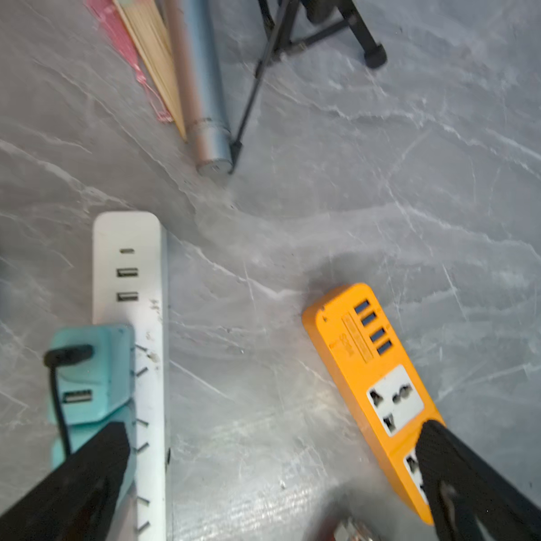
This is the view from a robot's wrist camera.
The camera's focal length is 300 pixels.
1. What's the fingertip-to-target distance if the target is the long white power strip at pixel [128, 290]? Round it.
The long white power strip at pixel [128, 290] sits 14 cm from the gripper's fingertips.
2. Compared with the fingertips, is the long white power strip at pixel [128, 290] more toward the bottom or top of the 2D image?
The long white power strip at pixel [128, 290] is closer to the top edge than the fingertips.
